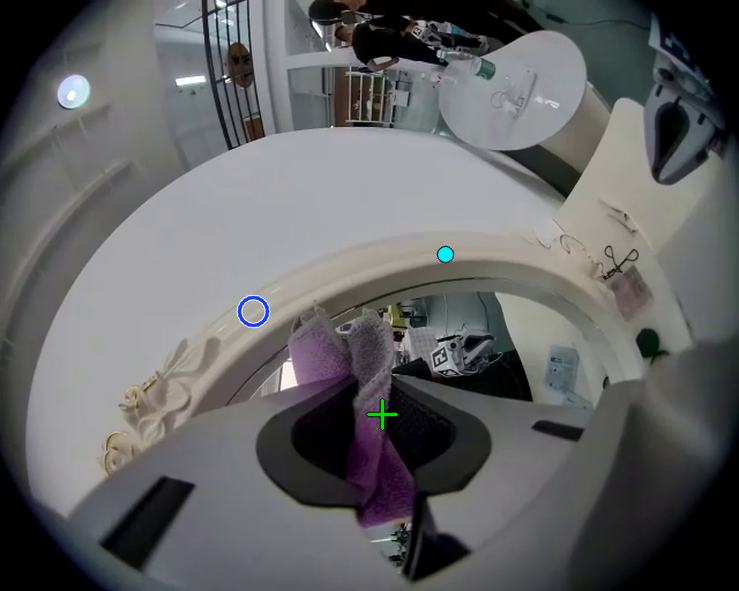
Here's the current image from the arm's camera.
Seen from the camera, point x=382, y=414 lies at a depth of 3 inches.
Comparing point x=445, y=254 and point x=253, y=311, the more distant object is point x=445, y=254.
